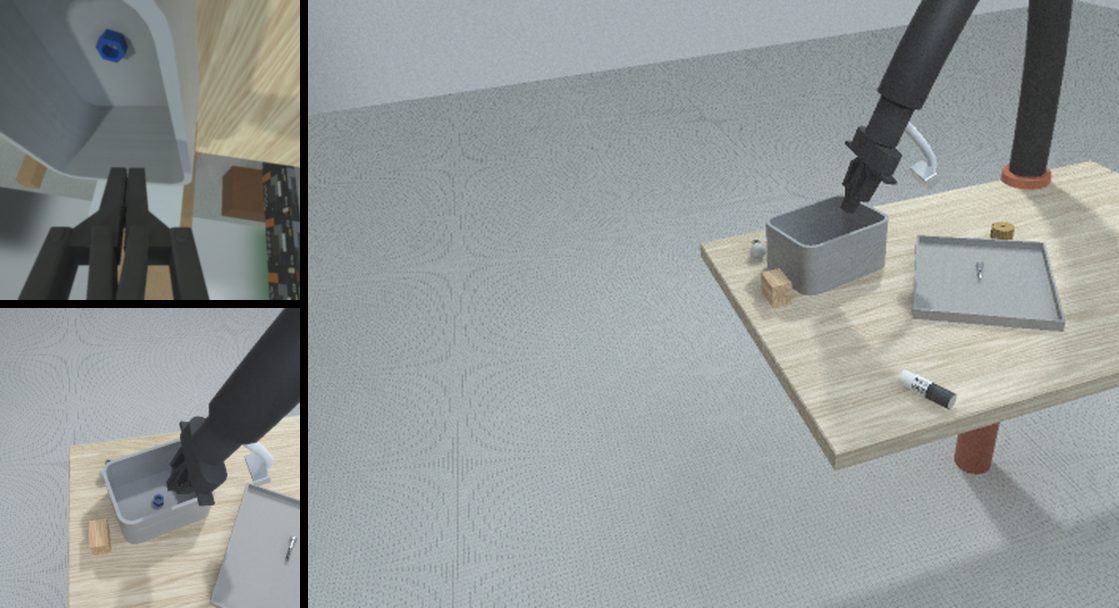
Quick one: the nut near <109, 51> or the bin near <78, 93>, which is farther out from the camera?

bin

Quick one: point <171, 172> or point <296, 40>, which is farther out from the camera?

point <171, 172>

Quick one: point <277, 290> or point <211, 105>, which is farther out from the camera?

point <277, 290>

Quick one: point <242, 216> or point <18, 64>, which is farther out from the camera?

point <242, 216>

Along the viewing direction, how far away is point <57, 136>? Measure in mm. Number only.

210

Calculate the distance from the nut near <109, 51> to the bin near <78, 93>. Measure in mm. Number only.

76

